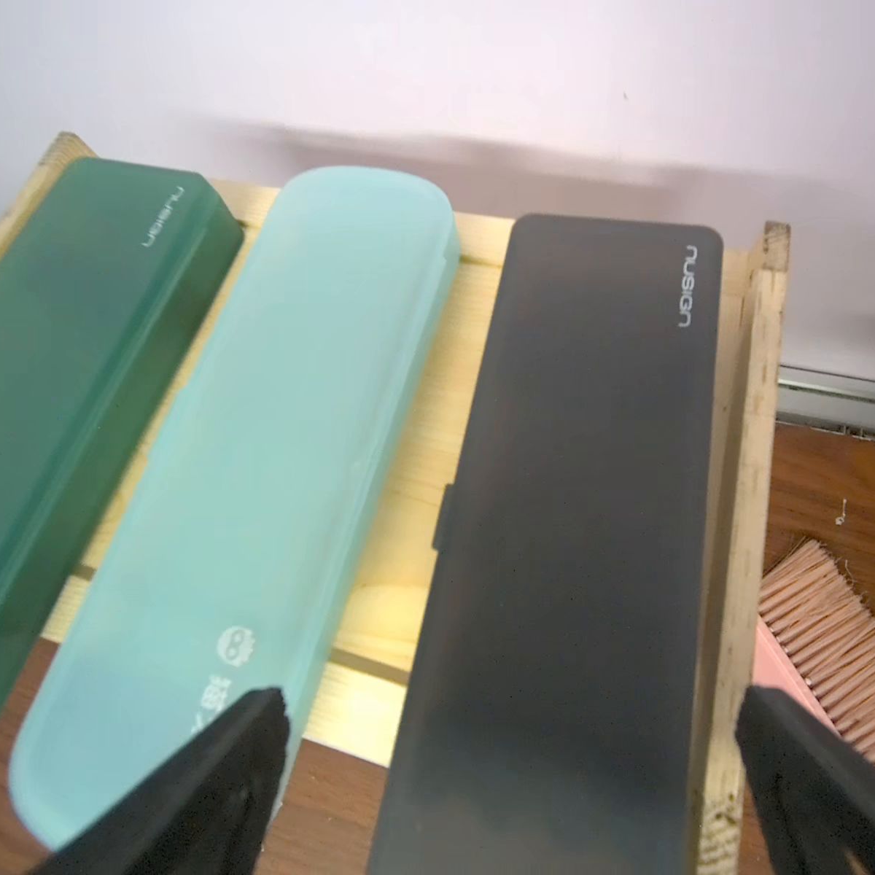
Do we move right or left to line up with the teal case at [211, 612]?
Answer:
Measured against the claw, the teal case at [211, 612] lies left.
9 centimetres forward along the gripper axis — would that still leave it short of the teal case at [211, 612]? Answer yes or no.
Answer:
no
